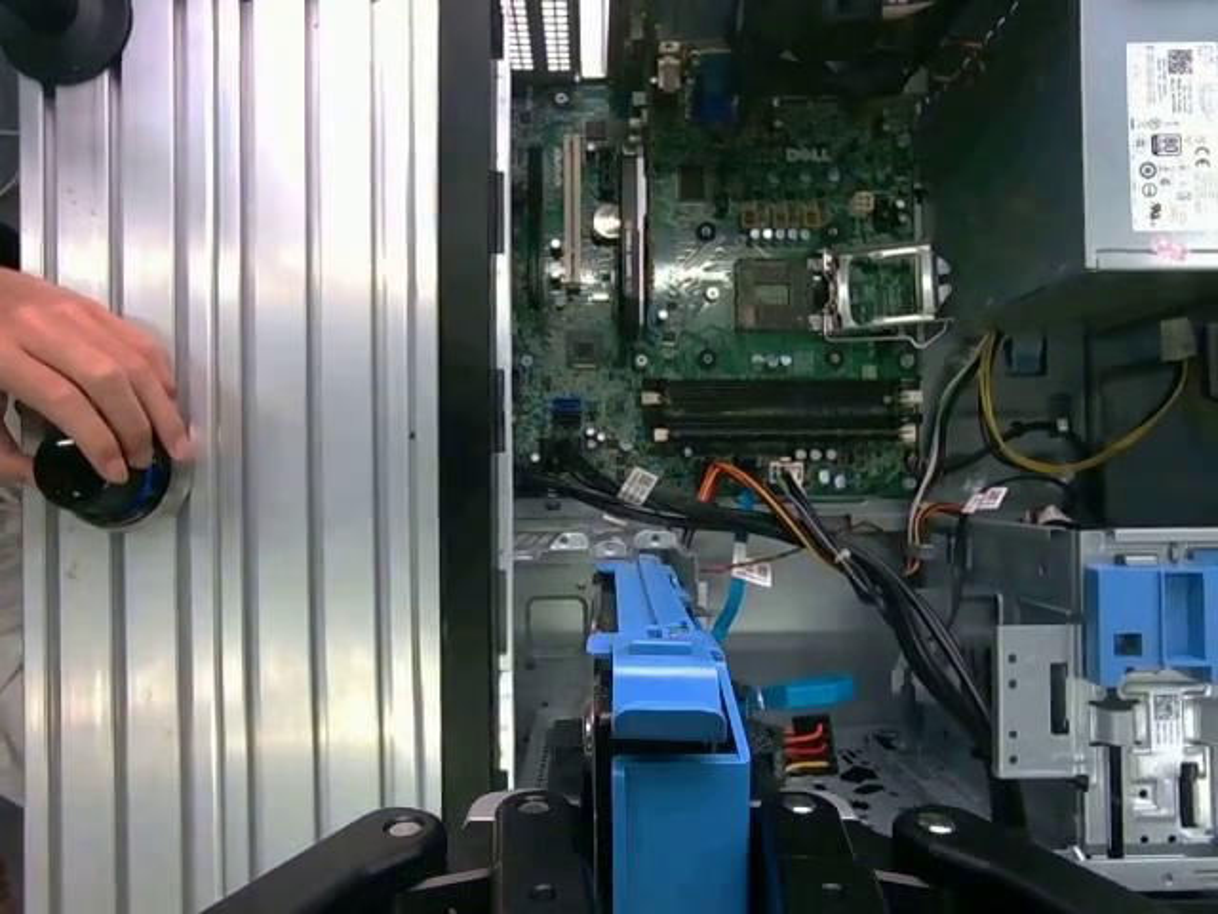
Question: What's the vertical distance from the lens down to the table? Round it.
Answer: 46 centimetres

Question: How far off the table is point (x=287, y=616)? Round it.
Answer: 0 centimetres

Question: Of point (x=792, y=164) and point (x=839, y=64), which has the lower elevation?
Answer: point (x=792, y=164)

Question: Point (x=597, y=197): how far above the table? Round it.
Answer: 2 centimetres

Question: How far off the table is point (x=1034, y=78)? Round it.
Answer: 12 centimetres

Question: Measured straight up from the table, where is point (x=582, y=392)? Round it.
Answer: 2 centimetres

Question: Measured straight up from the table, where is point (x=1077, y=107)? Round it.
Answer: 15 centimetres

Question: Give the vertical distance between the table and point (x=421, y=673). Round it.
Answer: 0 centimetres

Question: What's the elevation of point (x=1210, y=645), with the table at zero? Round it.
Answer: 18 centimetres

